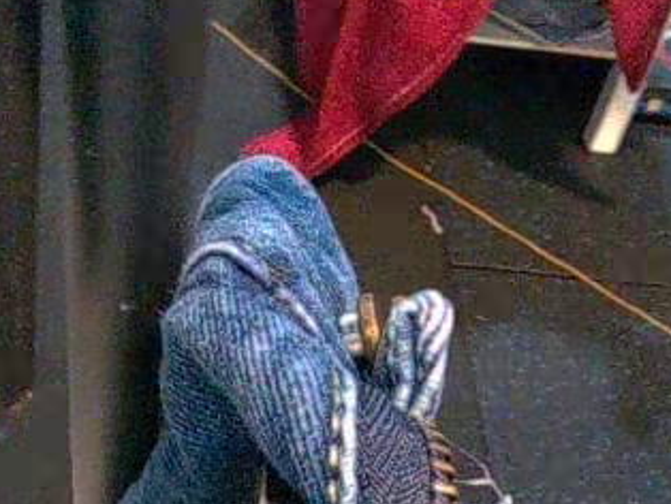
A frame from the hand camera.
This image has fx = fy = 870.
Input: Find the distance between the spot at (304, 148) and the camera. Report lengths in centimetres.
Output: The spot at (304, 148) appears at a camera distance of 137.1cm.
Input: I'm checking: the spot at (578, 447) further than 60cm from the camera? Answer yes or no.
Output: Yes
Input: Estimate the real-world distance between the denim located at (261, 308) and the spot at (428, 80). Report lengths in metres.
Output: Between the denim located at (261, 308) and the spot at (428, 80), the distance is 1.149m.
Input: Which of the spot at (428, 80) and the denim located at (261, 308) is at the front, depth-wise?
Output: Between the spot at (428, 80) and the denim located at (261, 308), the lens is nearest to the denim located at (261, 308).
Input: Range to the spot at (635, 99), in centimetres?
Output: The spot at (635, 99) lies at roughly 149.7cm from the camera.
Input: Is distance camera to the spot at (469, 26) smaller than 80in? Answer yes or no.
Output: Yes
